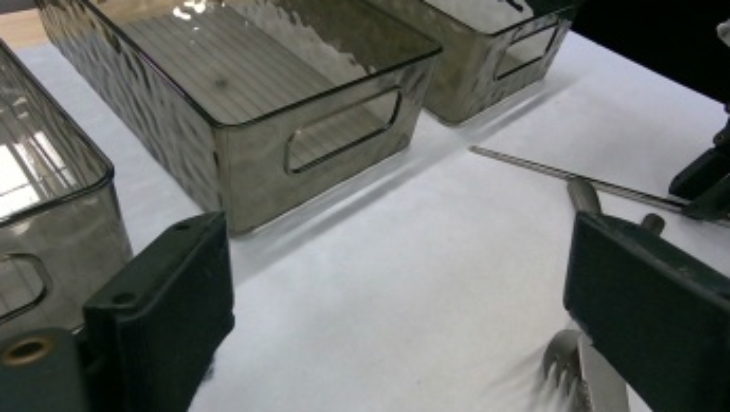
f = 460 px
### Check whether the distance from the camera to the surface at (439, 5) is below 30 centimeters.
No

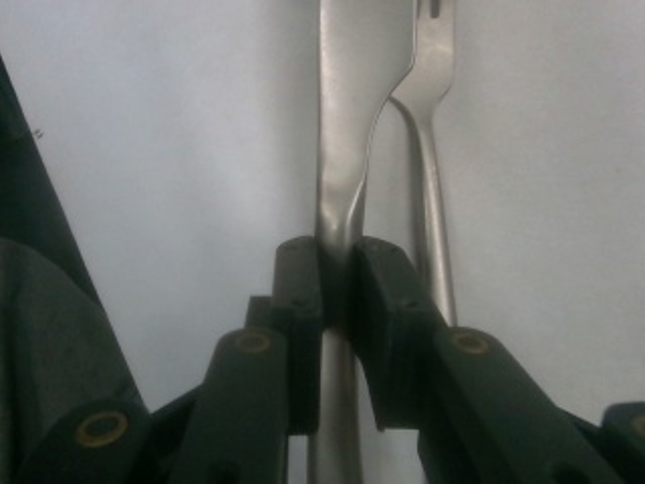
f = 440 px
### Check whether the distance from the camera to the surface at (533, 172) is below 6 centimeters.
No

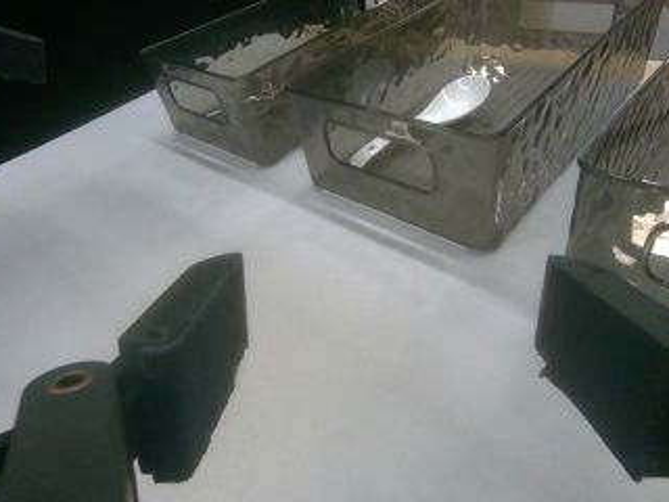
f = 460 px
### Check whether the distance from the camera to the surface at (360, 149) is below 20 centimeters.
No

